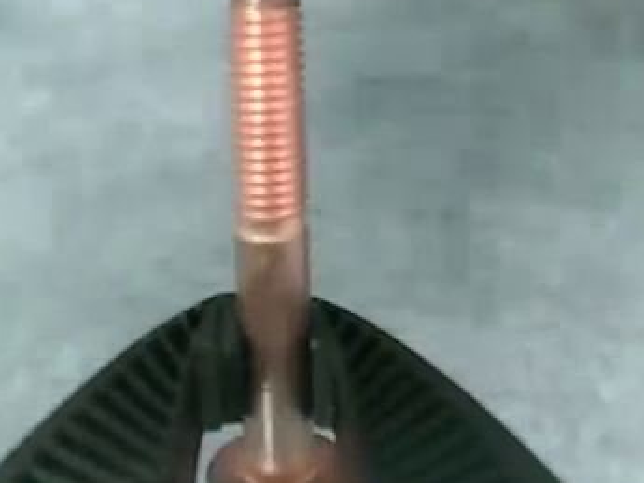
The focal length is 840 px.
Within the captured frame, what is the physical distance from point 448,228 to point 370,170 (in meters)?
0.02

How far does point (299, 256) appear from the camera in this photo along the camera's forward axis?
0.398ft

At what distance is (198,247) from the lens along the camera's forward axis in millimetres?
166

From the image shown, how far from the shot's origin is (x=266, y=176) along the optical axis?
0.12 meters

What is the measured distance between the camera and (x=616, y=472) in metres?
0.20

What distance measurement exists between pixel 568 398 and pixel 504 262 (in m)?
0.04

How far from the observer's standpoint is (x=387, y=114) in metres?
0.15

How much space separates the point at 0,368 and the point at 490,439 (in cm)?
11.8

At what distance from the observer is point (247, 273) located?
0.12m

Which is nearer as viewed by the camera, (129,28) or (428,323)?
(129,28)

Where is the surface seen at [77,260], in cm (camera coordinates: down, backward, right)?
(0.4, -16.6, -4.8)

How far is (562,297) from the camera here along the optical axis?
0.17 metres

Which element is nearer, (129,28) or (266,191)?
(266,191)

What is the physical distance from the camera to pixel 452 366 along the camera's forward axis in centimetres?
18.1

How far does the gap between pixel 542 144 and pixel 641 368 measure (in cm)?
5.8

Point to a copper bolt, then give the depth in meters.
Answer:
(267, 151), 0.115 meters

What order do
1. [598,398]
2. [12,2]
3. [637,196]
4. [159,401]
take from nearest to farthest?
[159,401]
[12,2]
[637,196]
[598,398]

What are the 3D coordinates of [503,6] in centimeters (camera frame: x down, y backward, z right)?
(-4.1, -14.5, 3.2)
